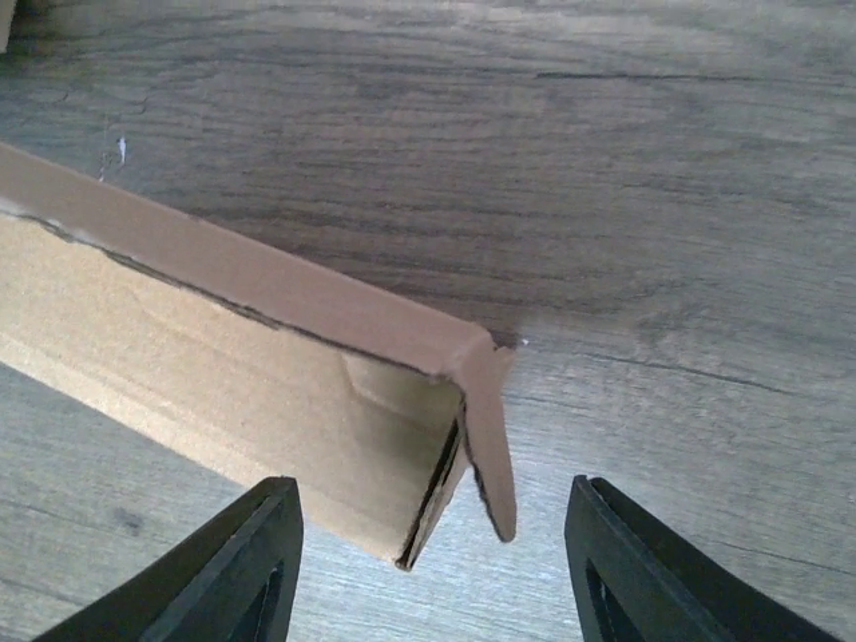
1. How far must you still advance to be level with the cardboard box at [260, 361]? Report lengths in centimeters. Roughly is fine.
3 centimeters from the fingertips.
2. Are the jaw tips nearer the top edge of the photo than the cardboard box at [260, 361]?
No.
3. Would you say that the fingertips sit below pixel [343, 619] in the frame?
No.
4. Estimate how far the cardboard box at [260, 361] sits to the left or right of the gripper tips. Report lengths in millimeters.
Should be 41 millimeters to the left.
